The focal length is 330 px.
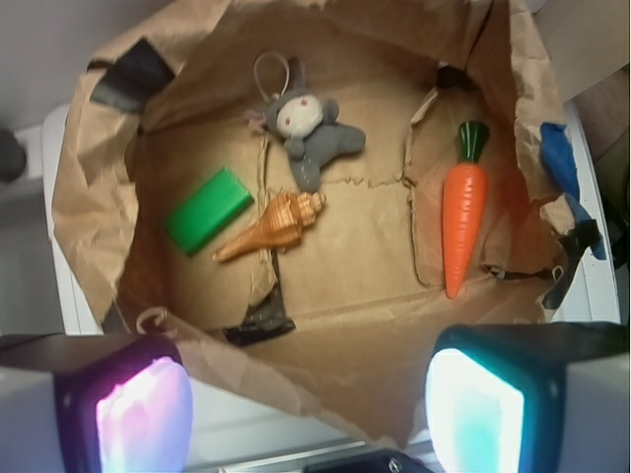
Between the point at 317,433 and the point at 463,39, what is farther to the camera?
the point at 317,433

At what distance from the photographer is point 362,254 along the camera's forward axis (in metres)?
0.241

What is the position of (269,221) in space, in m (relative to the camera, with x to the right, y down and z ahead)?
(-0.020, -0.013, 0.216)

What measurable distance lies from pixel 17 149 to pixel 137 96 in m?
0.192

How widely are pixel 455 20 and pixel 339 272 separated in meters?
0.168

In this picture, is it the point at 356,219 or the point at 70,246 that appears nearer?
the point at 70,246

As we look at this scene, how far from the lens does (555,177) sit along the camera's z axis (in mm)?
144

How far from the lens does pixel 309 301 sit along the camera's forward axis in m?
0.238

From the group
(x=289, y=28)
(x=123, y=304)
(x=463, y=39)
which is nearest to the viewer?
(x=123, y=304)

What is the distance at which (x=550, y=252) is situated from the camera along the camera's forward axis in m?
0.153

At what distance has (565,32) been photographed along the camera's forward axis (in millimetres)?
212

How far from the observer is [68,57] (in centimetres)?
20.3

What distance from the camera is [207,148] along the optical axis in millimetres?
243

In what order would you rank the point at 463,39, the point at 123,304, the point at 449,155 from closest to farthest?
the point at 123,304 → the point at 463,39 → the point at 449,155

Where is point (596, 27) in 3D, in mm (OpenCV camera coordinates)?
(199, -144, 185)

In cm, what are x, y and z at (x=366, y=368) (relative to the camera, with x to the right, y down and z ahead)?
(3.9, 7.4, 18.9)

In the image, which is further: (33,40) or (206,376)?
(33,40)

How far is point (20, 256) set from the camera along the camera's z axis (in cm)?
29.3

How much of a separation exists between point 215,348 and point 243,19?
0.168m

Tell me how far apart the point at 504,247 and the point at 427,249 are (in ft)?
0.175

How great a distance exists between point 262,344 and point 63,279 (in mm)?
162

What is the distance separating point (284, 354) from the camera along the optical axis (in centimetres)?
21.7

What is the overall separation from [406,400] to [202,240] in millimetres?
163
